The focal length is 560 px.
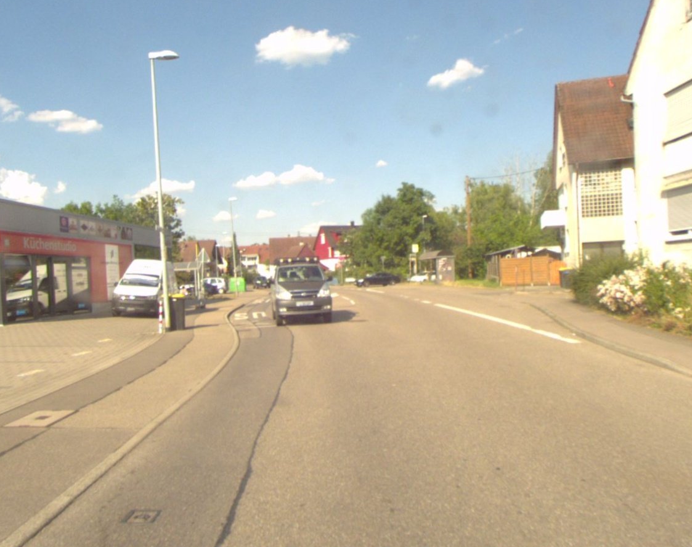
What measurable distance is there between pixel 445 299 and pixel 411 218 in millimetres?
41343

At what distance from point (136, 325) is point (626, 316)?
15700mm

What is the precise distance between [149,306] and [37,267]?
14.1ft

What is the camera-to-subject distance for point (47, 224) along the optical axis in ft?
75.6

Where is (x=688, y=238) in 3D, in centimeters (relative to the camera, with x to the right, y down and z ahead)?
(907, -91, 1560)

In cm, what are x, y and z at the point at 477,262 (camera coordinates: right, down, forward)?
(1062, -85, 4711)

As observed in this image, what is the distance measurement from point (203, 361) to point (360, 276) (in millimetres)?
55872

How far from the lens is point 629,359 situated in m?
9.81

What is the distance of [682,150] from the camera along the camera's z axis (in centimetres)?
1561

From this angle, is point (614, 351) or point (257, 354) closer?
point (614, 351)

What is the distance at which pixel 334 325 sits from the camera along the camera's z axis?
62.2 feet

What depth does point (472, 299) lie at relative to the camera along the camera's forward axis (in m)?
29.8

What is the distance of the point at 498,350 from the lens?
1186 cm

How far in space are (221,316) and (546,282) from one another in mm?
21982

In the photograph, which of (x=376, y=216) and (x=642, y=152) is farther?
(x=376, y=216)

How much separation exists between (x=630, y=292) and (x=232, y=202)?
120ft

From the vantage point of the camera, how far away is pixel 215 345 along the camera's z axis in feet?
45.0

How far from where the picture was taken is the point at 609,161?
96.9 feet

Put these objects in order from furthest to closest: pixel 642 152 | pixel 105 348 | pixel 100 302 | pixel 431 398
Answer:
pixel 100 302, pixel 642 152, pixel 105 348, pixel 431 398

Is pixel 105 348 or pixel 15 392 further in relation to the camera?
pixel 105 348

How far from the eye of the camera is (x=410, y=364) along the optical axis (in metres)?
10.5

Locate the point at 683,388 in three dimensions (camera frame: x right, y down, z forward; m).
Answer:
(4.53, 1.56, 7.87)

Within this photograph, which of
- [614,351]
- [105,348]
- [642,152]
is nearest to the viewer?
[614,351]
